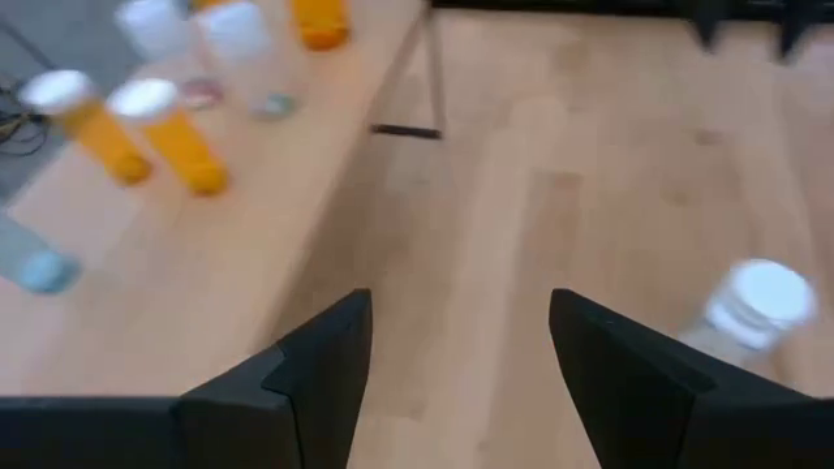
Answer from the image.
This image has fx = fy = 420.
How deep is the small blue bottle near (35, 266) relative to the fingertips, in the gripper's pointing direction in millimetres? Just the number.
88
Work out how far the gripper fingertips are from the small white cap near (59, 90). I need it in millimetres. Just the number.
224
How far to the side of the end effector does the small blue bottle near (35, 266) lie in millimetres? Just the number. Positive means left.
197
